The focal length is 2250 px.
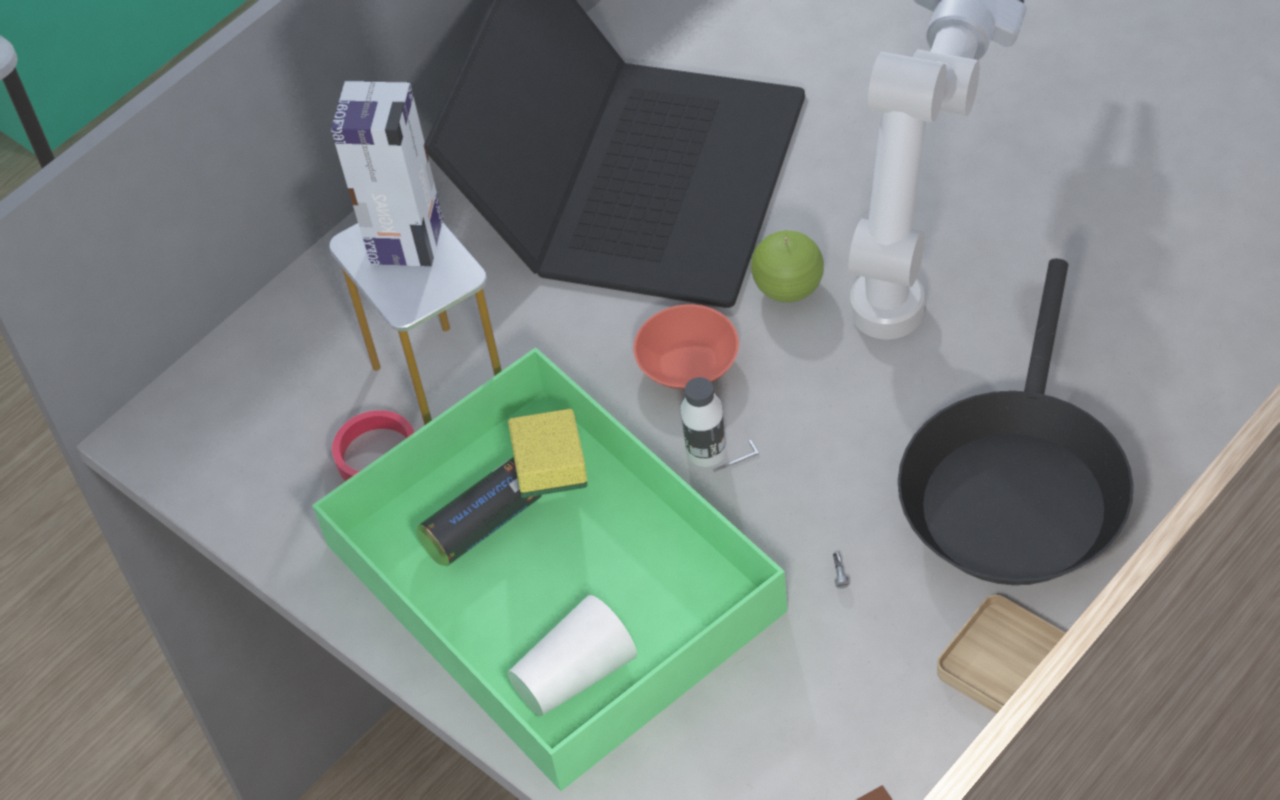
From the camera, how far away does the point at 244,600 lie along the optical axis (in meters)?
2.93

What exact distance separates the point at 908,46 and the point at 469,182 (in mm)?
614

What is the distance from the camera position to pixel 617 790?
7.205ft

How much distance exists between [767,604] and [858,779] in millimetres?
200

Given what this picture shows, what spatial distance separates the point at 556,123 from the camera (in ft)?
8.74

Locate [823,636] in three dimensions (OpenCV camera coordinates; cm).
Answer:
(18.6, 23.9, 228.0)

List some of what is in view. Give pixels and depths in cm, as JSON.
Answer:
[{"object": "bolt", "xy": [840, 578], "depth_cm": 230.2}, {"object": "box", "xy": [388, 172], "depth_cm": 224.2}]

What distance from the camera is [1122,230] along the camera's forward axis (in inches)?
101.09

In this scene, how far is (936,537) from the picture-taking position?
2.33 metres

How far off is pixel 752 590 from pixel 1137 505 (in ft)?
1.35

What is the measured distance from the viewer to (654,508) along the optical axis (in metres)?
2.39

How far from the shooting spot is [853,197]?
8.652 ft

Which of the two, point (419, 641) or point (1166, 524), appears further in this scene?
point (419, 641)

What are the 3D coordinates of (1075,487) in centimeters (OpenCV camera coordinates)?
(45.5, 9.1, 235.6)

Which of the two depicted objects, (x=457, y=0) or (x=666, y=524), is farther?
(x=457, y=0)

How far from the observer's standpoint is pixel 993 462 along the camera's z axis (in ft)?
7.82

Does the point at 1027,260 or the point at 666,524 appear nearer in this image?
the point at 666,524

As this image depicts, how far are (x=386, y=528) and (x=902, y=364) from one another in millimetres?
592
